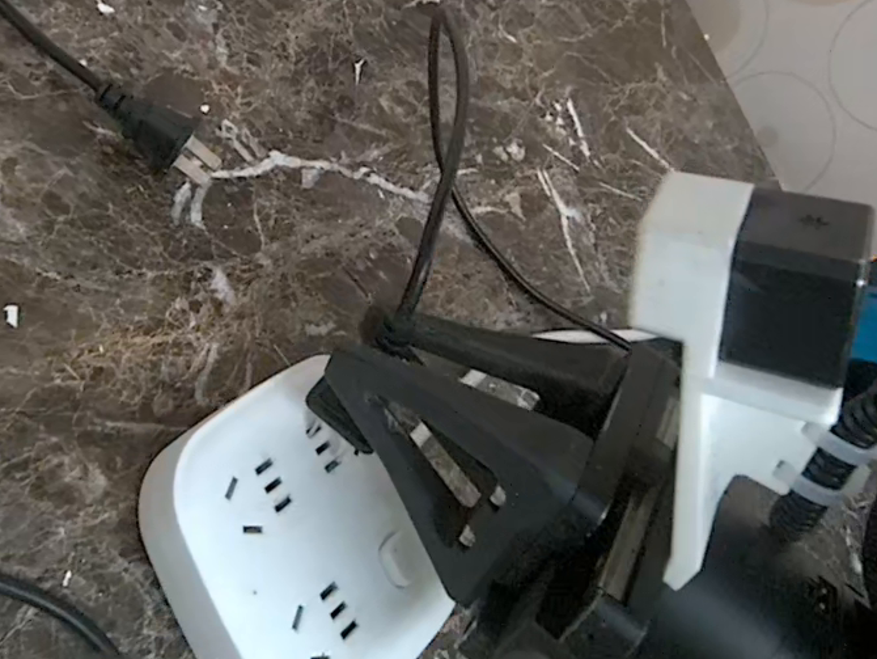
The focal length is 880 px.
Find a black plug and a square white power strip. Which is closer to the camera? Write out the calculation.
Black plug: pixel (156, 125), depth ≈ 33.3 cm
Square white power strip: pixel (279, 533), depth ≈ 28.2 cm
Depths: 28.2 < 33.3
Answer: square white power strip
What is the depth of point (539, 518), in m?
0.232
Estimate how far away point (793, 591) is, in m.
0.229
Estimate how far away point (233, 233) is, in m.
0.359
